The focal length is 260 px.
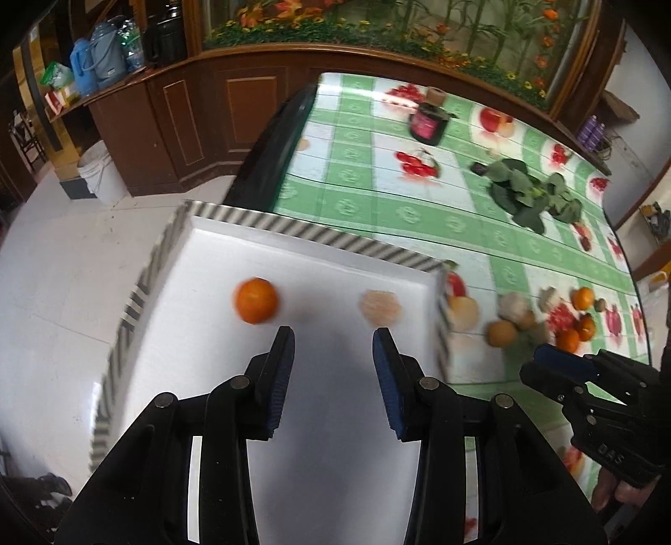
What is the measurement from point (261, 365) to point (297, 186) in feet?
0.725

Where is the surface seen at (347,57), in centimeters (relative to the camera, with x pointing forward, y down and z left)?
(77.6, -88.0, -6.2)

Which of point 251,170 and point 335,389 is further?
point 251,170

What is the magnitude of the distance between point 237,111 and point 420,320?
1.255m

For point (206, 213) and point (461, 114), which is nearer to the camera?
point (206, 213)

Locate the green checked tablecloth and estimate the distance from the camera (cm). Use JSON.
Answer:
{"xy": [419, 217], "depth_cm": 27.0}

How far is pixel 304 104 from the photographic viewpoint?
37.5 cm

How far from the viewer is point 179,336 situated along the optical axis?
16.6cm

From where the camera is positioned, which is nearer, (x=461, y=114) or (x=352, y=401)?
(x=352, y=401)

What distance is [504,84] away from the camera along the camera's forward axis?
78.9 centimetres

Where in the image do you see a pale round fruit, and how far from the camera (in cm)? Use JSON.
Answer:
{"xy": [381, 307], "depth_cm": 19.0}

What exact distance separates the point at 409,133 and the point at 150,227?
132.4 cm

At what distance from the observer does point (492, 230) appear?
0.909 ft

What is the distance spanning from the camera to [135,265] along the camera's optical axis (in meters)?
1.000

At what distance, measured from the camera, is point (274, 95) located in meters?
0.943

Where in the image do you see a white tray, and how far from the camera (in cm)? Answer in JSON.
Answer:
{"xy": [218, 360], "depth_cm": 16.6}

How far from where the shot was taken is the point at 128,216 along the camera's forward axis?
3.717ft

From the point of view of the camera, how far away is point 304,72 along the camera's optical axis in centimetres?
84.3

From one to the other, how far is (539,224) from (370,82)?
1.242 ft

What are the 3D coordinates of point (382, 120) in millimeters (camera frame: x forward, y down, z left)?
(378, -261, -84)
